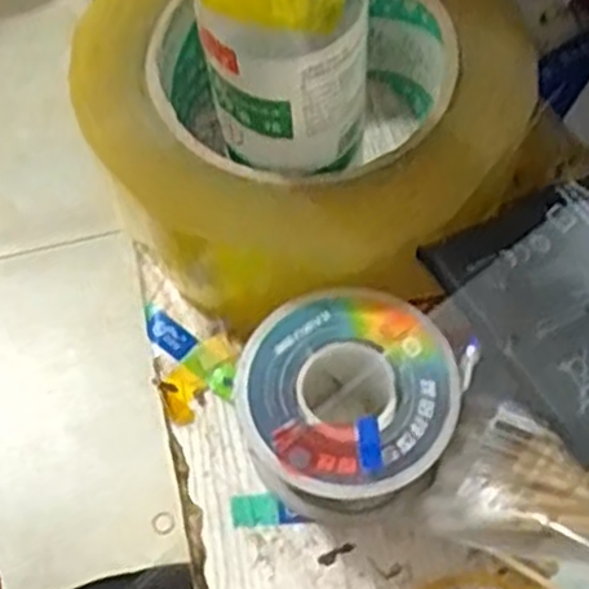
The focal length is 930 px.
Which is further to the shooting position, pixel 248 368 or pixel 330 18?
pixel 248 368

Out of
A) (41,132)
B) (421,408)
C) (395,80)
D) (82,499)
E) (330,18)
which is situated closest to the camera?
(330,18)

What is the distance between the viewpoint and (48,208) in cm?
118.9

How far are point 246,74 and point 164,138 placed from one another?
0.131ft

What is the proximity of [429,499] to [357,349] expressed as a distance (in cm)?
4.2

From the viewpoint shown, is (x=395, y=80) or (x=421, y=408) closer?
(x=421, y=408)

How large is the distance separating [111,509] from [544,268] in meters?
0.88

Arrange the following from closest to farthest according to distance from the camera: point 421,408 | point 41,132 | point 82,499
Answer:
1. point 421,408
2. point 82,499
3. point 41,132

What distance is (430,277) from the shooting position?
0.23 metres

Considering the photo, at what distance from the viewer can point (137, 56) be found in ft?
0.85

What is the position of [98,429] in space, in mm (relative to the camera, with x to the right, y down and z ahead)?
(-229, 158, 1081)

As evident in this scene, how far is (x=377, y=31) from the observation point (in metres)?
0.29

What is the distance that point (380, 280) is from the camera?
23.6 cm

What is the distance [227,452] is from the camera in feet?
0.83

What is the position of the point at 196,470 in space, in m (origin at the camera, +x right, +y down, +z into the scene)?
(-0.026, 0.048, 0.251)

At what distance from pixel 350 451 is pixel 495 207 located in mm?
75

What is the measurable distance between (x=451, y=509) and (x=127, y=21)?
6.31 inches

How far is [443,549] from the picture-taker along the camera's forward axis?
23.9cm

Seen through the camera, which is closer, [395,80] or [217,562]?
[217,562]

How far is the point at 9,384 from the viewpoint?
3.607 feet

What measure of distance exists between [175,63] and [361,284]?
9.4 centimetres

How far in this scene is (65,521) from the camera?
1027 millimetres

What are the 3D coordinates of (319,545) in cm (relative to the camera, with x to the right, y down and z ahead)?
(0.7, 6.6, 24.0)
